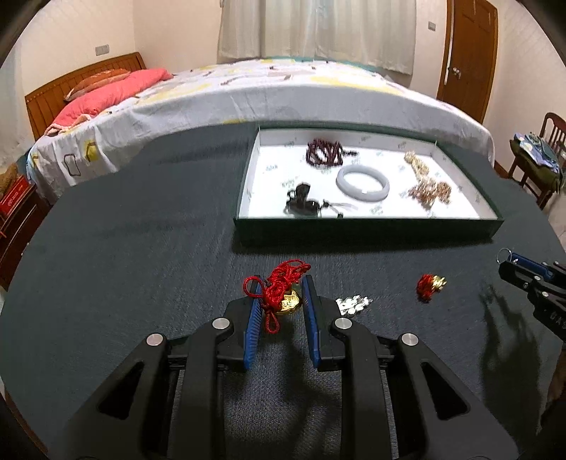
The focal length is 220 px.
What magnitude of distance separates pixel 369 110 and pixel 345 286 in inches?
18.40

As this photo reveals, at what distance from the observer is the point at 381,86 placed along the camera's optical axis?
523 mm

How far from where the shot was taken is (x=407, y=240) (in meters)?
0.192

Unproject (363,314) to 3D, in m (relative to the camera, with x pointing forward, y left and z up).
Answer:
(0.149, -0.061, -0.065)

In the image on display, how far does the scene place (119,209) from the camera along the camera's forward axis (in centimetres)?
23.8

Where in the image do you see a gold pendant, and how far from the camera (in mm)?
[286, 295], 111 mm

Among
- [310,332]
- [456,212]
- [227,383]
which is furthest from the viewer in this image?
[456,212]

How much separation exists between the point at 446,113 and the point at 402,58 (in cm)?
150.8

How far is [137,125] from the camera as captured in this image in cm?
47.7

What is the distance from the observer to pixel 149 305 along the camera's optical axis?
0.152m

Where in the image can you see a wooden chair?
[537, 168]

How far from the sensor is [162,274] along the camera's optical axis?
17.4 centimetres

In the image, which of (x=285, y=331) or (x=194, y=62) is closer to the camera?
(x=285, y=331)

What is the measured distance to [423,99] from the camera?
1.551ft

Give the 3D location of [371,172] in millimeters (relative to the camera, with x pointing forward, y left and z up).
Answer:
(269, -118, 75)

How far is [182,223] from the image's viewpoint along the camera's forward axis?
8.59 inches

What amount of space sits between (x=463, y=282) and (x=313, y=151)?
0.262 meters

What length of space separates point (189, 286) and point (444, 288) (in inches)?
9.02

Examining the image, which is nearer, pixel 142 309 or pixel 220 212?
pixel 142 309
